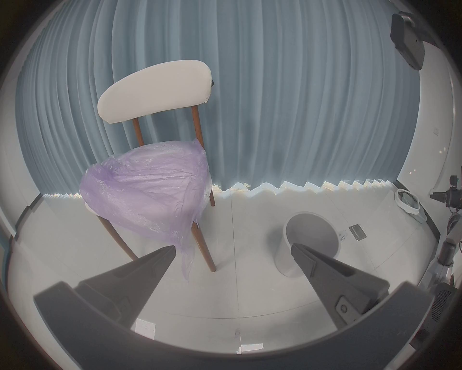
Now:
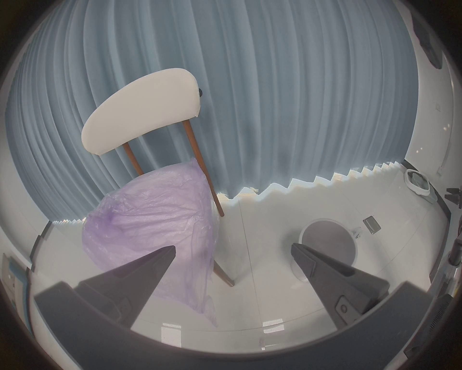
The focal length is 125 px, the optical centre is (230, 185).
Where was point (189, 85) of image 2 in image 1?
[204, 74]
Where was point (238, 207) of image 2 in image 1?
[229, 200]
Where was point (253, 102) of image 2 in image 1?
[255, 103]
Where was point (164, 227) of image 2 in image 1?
[161, 184]
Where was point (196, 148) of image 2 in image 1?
[199, 133]
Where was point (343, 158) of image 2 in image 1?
[335, 168]
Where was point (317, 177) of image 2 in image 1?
[307, 182]
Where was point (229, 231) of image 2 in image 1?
[217, 220]
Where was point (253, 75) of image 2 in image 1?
[259, 78]
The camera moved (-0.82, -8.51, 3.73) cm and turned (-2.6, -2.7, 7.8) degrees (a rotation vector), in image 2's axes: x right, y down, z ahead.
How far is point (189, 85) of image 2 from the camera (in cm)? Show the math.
In image 1: (204, 74)
Lens distortion: too large to triangulate
Estimated depth ≈ 25.6 cm
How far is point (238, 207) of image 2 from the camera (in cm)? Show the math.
In image 1: (229, 200)
Lens distortion: small
Without the rotation = (229, 200) rotated by (2.6, 2.7, -7.8) degrees = (237, 194)
Shift in y = 194 - 207 = -13 px
Pixels from centre = 194 - 185 = 9 px
Depth = (focal length * move down - pixels from centre * move ahead) / shift = (125 * (-8.51) - 9 * 3.73) / (-13) = (-1063.75 - 33.57) / (-13) = -1097.32 / (-13) = 84.4 cm
